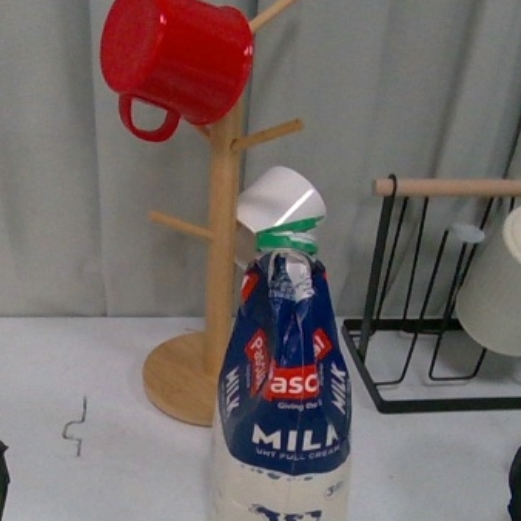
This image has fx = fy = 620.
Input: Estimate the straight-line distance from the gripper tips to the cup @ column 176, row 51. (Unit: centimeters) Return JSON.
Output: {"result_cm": 29.8}
